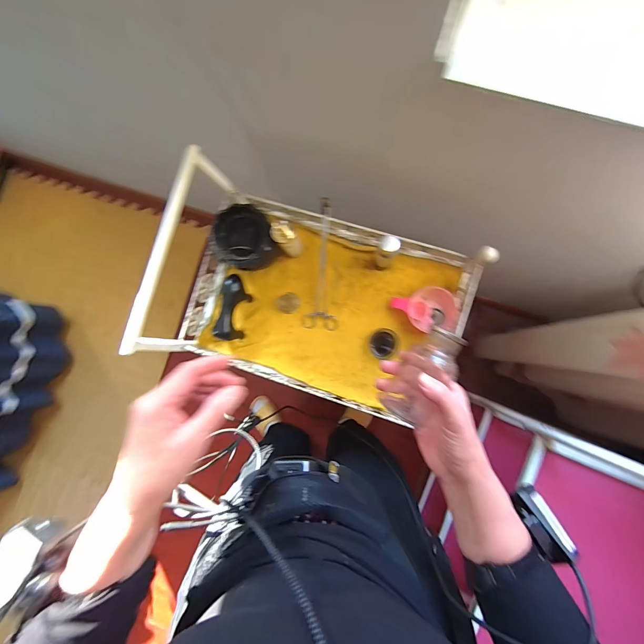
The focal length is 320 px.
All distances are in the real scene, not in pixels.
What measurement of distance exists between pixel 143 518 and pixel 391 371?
26.8cm

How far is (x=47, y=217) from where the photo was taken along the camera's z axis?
135.5 centimetres

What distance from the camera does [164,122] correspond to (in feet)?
3.432

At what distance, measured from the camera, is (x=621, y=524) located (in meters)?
0.597

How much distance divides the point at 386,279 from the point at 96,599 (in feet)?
1.899

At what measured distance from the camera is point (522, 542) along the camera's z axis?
0.307 m

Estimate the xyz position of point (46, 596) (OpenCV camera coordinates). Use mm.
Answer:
(-202, 202, 235)

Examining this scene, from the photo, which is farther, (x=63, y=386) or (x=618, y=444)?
(x=63, y=386)

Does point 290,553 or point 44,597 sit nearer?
point 44,597

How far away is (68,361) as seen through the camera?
1.321 metres

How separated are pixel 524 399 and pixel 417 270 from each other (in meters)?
0.846

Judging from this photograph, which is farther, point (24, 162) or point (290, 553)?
point (24, 162)

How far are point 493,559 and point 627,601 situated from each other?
545 mm

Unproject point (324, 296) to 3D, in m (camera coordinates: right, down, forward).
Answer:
(0.005, -0.051, 0.640)

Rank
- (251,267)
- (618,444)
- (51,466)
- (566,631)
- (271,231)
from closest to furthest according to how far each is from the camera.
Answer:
(566,631) < (271,231) < (251,267) < (618,444) < (51,466)

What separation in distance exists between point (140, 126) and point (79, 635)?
1227 mm

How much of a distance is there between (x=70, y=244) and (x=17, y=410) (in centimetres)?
67.6

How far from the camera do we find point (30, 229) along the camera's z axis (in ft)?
4.437

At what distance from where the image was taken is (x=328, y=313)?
64.6cm

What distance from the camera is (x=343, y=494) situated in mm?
400

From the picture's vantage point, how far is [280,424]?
122.7 centimetres

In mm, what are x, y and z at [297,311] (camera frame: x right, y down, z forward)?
(-51, -21, 655)

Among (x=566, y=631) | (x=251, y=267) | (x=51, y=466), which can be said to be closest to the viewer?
(x=566, y=631)
